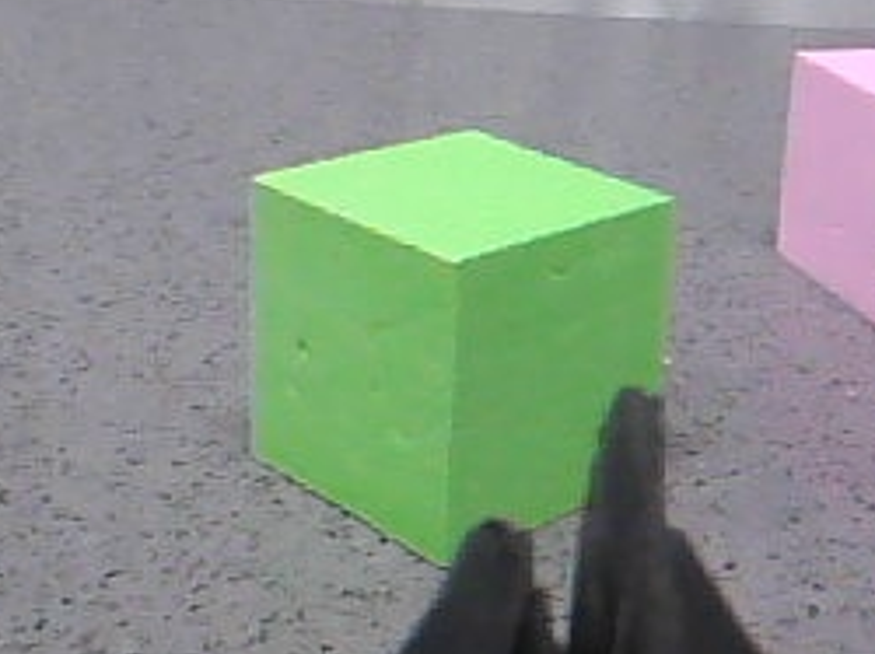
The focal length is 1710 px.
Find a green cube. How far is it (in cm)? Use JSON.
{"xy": [463, 285], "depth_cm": 30.2}
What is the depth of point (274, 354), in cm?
34.2
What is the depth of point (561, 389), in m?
0.33
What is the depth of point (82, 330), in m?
0.41
